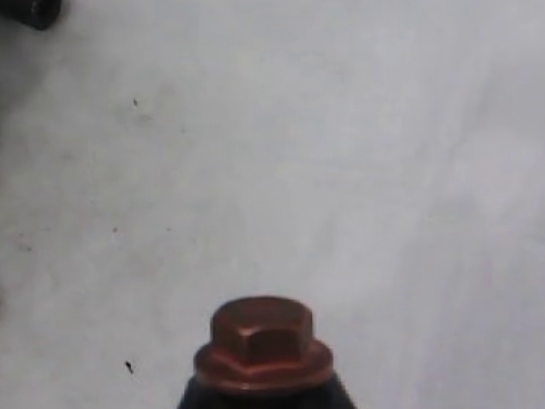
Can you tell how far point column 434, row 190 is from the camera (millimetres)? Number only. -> 236
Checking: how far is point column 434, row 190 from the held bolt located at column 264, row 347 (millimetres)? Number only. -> 149
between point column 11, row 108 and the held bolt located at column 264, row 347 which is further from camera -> point column 11, row 108
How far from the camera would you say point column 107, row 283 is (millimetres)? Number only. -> 234
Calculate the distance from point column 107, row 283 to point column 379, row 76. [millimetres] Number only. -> 110
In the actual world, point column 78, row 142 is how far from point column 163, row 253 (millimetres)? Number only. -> 47
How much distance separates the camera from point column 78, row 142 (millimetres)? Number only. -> 244
